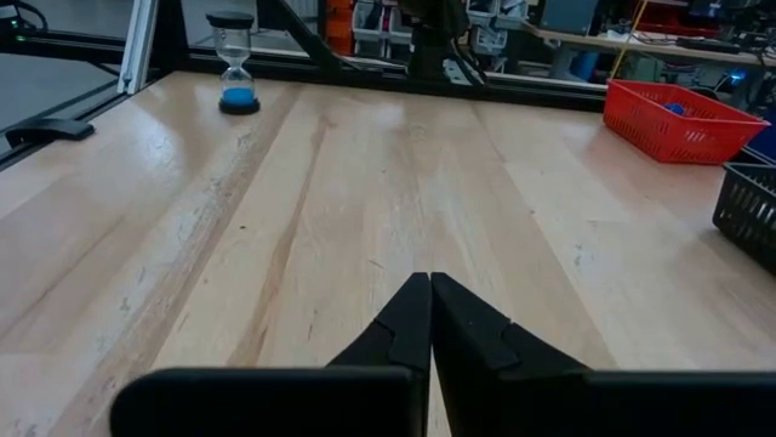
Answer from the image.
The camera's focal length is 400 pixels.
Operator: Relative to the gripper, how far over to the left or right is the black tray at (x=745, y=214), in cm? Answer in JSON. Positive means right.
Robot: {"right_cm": 26.9}
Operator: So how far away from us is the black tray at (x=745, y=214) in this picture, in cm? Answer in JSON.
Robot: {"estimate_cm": 30.9}
